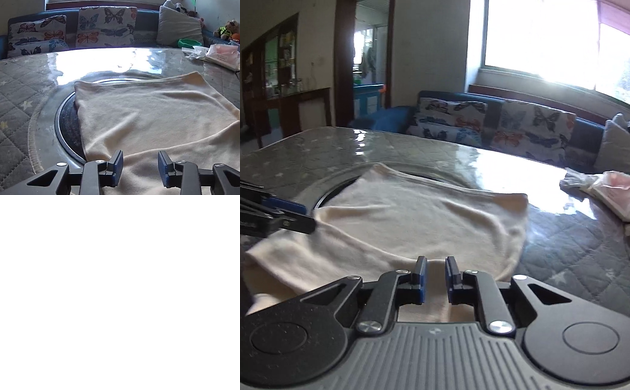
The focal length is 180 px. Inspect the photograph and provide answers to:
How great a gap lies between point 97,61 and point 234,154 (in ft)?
1.271

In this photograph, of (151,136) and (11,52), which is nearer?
(151,136)

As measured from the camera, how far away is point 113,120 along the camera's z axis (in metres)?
0.260

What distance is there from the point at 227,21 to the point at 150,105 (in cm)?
216.6

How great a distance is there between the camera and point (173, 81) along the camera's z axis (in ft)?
1.225

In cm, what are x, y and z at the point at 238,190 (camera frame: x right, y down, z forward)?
(5.0, 4.0, 5.4)

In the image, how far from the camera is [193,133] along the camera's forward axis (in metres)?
0.242

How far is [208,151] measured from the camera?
0.195 metres

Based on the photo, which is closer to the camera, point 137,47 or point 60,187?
point 60,187

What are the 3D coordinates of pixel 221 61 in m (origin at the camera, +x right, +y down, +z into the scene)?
(0.336, -0.128, 0.512)

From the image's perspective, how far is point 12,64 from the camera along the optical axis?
44.7 centimetres

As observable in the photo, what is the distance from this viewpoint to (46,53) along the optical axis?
20.20 inches

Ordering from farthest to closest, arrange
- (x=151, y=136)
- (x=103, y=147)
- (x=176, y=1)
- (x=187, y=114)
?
(x=176, y=1), (x=187, y=114), (x=151, y=136), (x=103, y=147)

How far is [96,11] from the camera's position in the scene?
161.6 centimetres

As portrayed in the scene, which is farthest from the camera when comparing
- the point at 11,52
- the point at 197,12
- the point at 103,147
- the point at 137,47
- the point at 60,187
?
the point at 197,12

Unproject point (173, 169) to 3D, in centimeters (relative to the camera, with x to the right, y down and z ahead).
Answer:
(3.3, 4.6, 10.1)

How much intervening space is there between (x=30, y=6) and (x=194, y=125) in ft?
6.547

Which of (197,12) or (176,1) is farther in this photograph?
(176,1)

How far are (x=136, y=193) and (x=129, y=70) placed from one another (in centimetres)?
31.8

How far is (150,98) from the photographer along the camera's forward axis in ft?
1.037

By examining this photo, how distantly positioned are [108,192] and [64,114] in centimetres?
16.2

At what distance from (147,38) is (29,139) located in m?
1.884

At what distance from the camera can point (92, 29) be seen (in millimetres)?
1657
